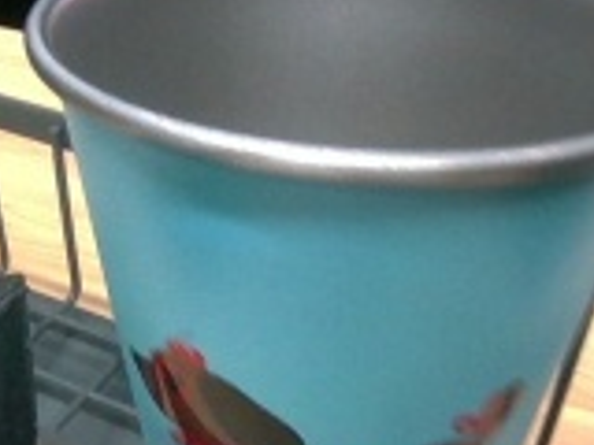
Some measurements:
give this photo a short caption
close-up of a blue metal cup in a dish rack
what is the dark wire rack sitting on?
a light wooden surface
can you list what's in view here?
a blue metal cup with a red and brown design, a dark wire rack and a light wooden surface.
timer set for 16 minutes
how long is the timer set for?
16 minutes
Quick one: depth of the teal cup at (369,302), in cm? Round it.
approximately 9 cm
